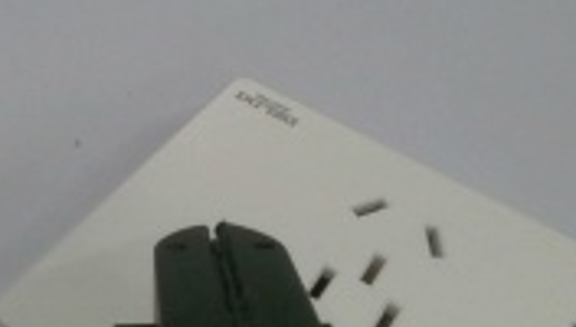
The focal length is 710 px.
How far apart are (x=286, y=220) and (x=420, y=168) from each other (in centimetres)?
3.6

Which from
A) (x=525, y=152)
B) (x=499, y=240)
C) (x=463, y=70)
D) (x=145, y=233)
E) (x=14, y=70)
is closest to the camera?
(x=145, y=233)

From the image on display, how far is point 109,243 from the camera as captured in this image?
0.404ft

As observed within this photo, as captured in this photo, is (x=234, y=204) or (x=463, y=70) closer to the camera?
(x=234, y=204)

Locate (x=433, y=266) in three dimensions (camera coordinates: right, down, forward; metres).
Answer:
(0.026, 0.020, 0.139)

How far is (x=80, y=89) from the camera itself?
0.19 metres

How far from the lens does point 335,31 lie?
237 millimetres

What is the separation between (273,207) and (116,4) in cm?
11.2

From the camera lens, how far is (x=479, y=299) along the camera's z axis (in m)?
0.14

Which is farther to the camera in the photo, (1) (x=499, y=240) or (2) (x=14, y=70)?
(2) (x=14, y=70)

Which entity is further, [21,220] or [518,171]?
[518,171]

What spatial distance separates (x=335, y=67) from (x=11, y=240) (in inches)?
4.49

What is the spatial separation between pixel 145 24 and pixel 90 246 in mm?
111

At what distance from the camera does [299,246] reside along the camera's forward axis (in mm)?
134

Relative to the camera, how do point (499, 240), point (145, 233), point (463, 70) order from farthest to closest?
1. point (463, 70)
2. point (499, 240)
3. point (145, 233)

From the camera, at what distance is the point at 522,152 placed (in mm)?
214

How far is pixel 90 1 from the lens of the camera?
21.9 cm

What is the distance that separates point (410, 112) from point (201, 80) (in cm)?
6.0

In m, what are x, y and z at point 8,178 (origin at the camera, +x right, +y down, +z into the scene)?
(-0.066, 0.003, 0.160)

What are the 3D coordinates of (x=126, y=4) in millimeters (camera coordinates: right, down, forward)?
(-50, -49, 222)

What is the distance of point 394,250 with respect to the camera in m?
0.14

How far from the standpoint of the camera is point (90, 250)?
0.397 feet

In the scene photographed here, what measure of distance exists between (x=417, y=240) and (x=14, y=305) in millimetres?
77
